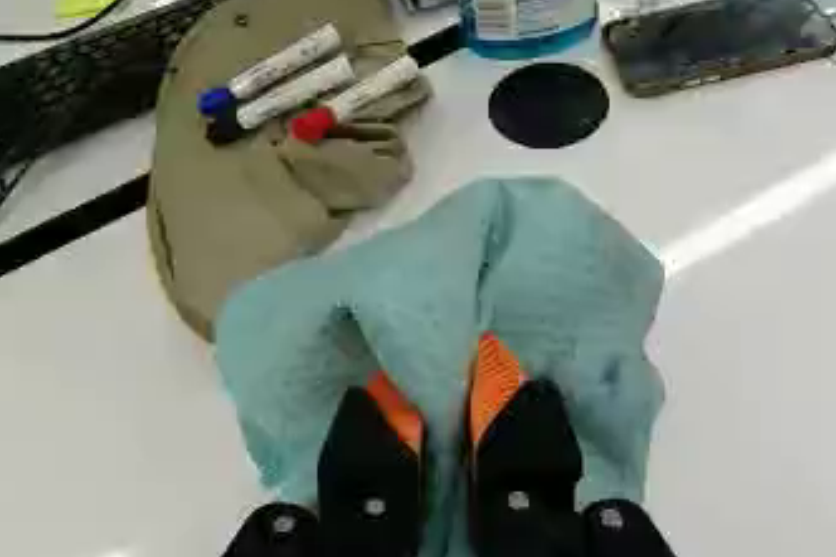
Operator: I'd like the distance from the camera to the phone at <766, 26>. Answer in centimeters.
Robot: 45.5 cm.
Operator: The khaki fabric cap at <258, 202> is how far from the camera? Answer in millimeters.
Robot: Depth: 414 mm.
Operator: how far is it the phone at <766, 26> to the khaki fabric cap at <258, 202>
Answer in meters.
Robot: I get 0.400 m.
